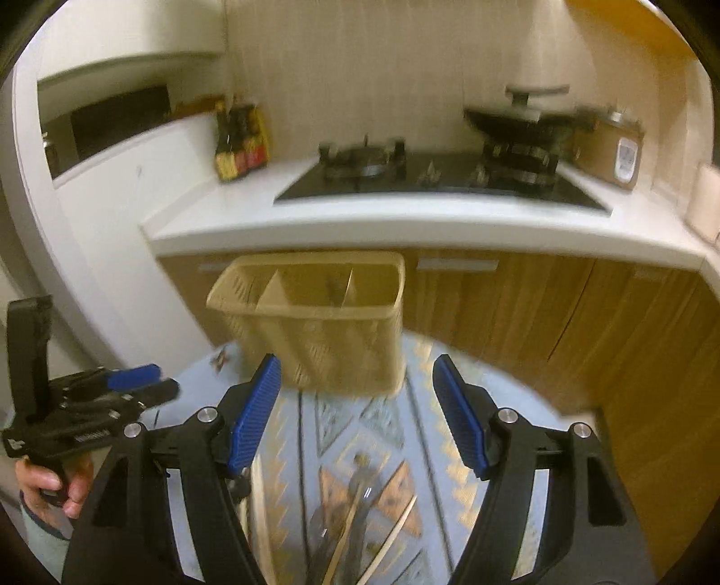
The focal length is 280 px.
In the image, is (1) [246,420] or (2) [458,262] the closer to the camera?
(1) [246,420]

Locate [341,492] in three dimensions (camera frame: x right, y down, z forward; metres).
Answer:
(-0.018, 0.203, 0.230)

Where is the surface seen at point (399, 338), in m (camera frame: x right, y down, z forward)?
(0.037, 0.041, 0.252)

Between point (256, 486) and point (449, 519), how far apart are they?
20.6 cm

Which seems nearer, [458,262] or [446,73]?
[458,262]

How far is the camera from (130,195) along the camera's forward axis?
0.47 m

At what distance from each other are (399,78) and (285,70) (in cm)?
40.5

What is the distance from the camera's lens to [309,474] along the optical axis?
0.25 metres

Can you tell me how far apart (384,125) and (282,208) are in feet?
1.87

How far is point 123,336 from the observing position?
0.47 metres

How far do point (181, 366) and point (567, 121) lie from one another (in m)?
1.06

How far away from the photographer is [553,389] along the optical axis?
0.68 metres

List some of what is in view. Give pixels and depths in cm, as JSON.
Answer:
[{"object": "beige utensil caddy", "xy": [314, 324], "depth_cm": 23.1}, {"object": "round patterned bench", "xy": [450, 458], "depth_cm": 24.1}]

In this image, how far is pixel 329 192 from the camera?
0.53 m

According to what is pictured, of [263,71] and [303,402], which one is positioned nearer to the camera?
[303,402]

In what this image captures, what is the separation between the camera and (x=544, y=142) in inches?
18.18

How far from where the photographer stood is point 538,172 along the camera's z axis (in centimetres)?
53.1

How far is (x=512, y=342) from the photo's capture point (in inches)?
22.84
